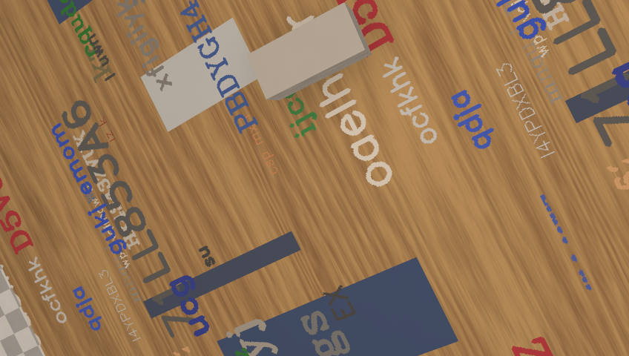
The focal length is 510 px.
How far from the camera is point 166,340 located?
44.0 cm

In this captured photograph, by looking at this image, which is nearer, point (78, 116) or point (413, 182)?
point (413, 182)

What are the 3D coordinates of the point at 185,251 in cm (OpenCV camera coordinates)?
(-10.8, 6.1, 42.4)

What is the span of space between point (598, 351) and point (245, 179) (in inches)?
11.07

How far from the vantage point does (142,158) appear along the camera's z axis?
1.390ft

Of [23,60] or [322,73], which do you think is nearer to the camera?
[322,73]

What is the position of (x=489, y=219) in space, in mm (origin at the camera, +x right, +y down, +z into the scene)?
(123, 29, 356)

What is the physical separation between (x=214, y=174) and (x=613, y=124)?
287 millimetres

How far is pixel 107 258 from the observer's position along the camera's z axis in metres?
0.446

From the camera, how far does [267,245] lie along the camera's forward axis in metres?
0.403

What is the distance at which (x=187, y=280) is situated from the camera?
42.7 centimetres

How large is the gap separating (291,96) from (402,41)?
0.091 m

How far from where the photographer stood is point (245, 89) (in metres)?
0.392

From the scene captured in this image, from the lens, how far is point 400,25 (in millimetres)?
356

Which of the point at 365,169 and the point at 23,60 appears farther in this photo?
the point at 23,60

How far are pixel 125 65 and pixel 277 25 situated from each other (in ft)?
0.444

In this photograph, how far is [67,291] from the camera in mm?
462
